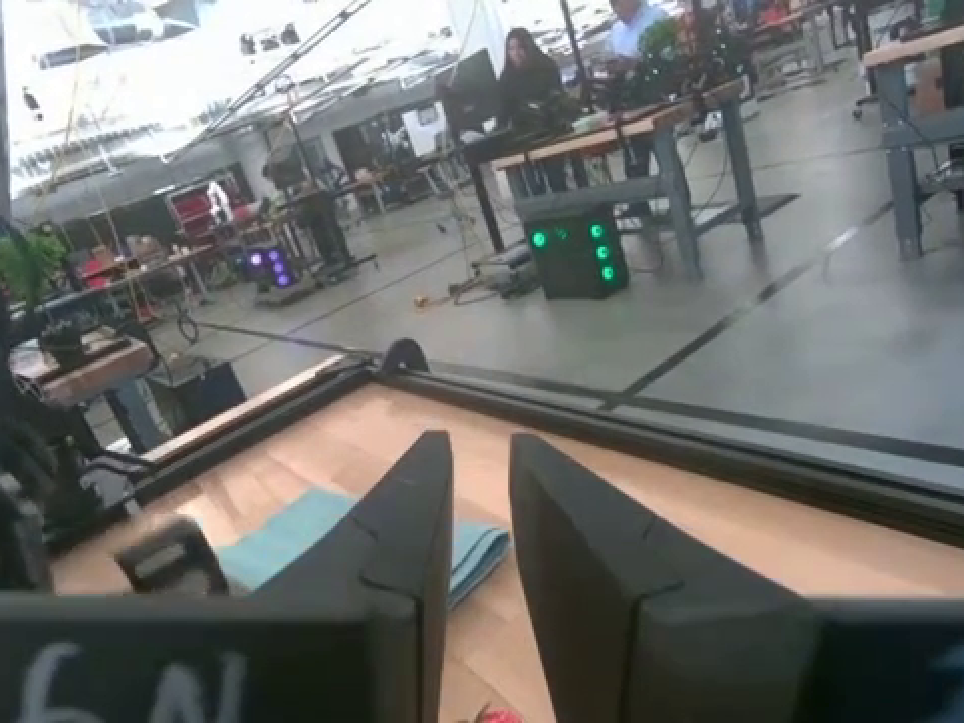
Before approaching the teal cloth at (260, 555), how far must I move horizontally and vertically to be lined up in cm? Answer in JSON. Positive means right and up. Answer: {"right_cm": -13.6, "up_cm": -25.6}
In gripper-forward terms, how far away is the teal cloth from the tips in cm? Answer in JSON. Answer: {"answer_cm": 31.0}
